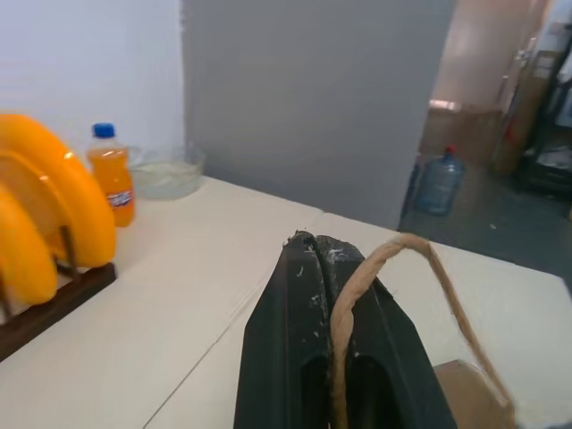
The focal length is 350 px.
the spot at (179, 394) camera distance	32cm
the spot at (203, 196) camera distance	69cm
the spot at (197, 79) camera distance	79cm
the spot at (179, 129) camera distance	84cm
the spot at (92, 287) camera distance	42cm
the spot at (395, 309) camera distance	6cm
